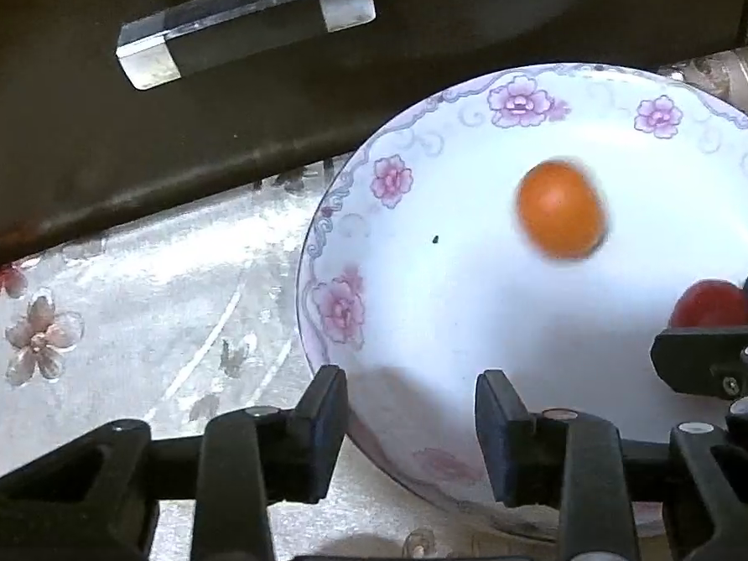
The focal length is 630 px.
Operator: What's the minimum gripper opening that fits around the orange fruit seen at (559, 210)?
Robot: 1.2in
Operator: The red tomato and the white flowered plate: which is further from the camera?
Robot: the white flowered plate
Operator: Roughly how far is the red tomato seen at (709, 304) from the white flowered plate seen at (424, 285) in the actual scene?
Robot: 3.9in
